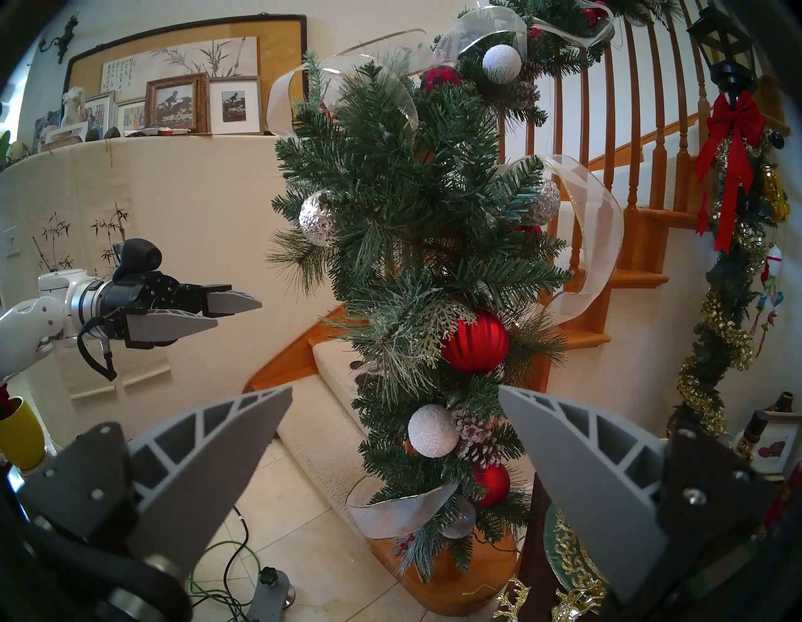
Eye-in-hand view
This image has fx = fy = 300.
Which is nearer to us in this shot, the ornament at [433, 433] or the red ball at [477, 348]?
It's the red ball.

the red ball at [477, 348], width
Close to 7.1 centimetres.

